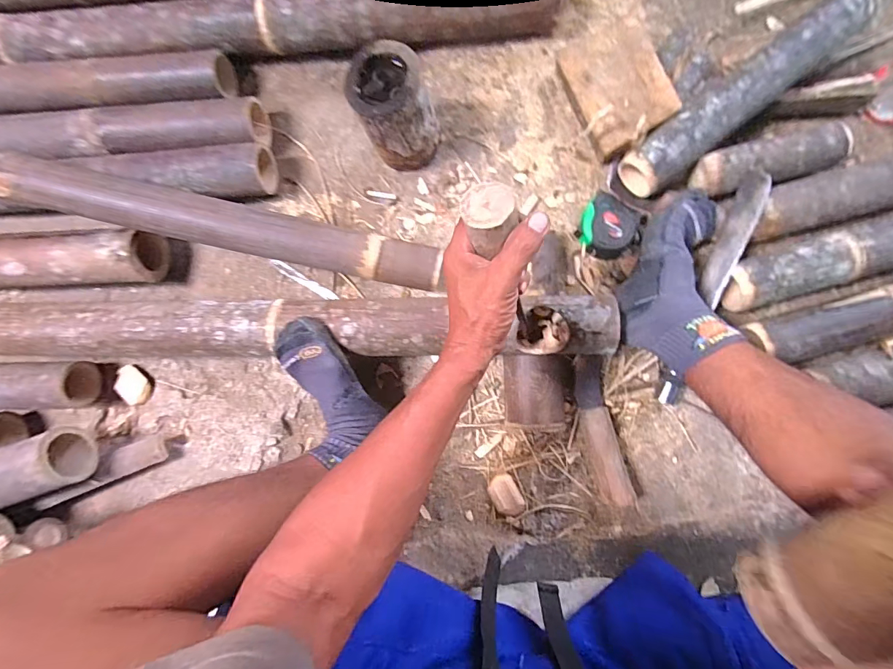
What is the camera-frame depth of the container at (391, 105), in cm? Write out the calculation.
Edges: (374, 41), (412, 170)
Physical size across the view ≈ 18.7 cm
Size in pixels = √((412 − 374)² + (170 − 41)²) = 134 px
Focal length ≈ 410 px
Depth = focal length × physical size / size in pixels = 410 × 18.7 / 134 = 57.2 cm
